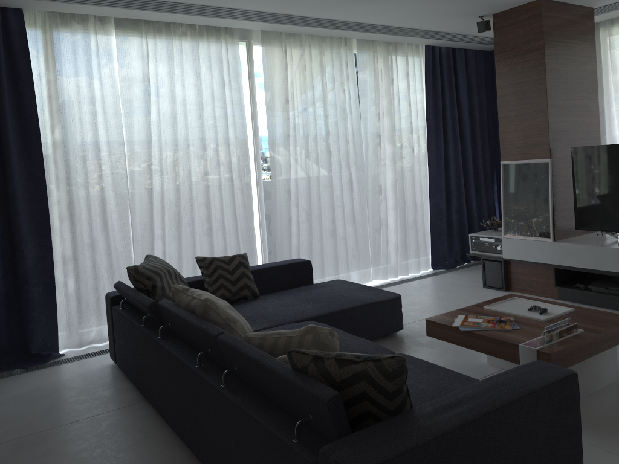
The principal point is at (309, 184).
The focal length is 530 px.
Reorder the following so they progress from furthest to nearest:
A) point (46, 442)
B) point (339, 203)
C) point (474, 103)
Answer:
point (474, 103)
point (339, 203)
point (46, 442)

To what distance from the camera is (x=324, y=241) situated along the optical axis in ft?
17.4

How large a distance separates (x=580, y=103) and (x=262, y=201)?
3002 mm

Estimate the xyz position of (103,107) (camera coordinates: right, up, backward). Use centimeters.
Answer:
(-162, 60, -419)

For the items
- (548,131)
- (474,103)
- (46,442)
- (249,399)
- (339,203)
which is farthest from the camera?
(474,103)

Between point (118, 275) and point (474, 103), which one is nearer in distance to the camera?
point (118, 275)

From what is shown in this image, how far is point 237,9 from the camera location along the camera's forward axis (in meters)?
4.19

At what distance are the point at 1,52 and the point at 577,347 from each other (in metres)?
4.04

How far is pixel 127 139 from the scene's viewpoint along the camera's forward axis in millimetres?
4312

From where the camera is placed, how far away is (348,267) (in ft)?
17.8

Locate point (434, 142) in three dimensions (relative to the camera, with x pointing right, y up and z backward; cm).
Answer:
(143, 48, -612)

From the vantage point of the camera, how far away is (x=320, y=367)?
1.71 meters

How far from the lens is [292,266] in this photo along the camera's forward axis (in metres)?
4.38

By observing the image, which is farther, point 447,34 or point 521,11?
point 447,34

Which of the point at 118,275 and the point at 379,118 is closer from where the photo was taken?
the point at 118,275

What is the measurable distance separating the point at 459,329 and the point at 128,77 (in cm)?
316

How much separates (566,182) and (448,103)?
77.0 inches

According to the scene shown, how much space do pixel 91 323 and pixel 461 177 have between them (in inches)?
167

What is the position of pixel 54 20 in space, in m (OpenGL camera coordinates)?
(-1.92, 1.24, -4.02)

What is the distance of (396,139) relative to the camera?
584cm

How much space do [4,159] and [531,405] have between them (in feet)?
12.0

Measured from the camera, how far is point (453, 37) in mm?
5694

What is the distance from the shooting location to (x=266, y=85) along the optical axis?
4.96 meters
